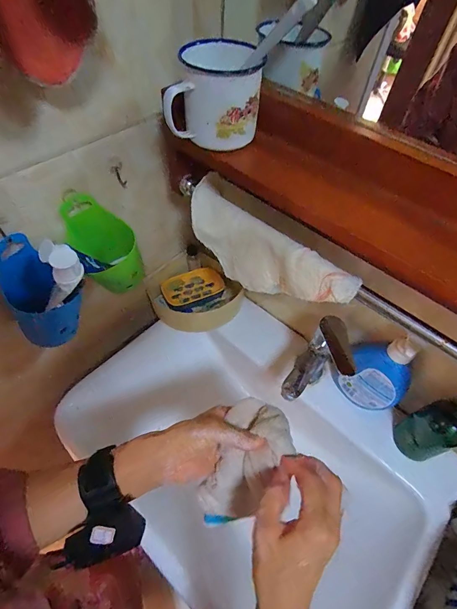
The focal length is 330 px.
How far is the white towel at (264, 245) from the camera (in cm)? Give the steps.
Opposite edges: (192, 192), (351, 300)
Physical span ≈ 27.2 cm
Apparent span = sqrt((351 - 192)^2 + (300 - 192)^2) = 192 px
Distance from the camera = focal length * physical span / apparent span = 330 * 27.2 / 192 = 46.8 cm
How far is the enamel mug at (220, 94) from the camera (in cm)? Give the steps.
Opposite edges: (214, 37), (214, 151)
Physical span ≈ 13.4 cm
Apparent span = 151 - 37 = 114 px
Distance from the camera = focal length * physical span / apparent span = 330 * 13.4 / 114 = 38.8 cm
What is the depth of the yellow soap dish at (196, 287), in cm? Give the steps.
Opposite edges: (163, 297), (221, 277)
Physical span ≈ 13.6 cm
Apparent span = sqrt((221 - 163)^2 + (297 - 277)^2) = 61 px
Distance from the camera = focal length * physical span / apparent span = 330 * 13.6 / 61 = 73.6 cm
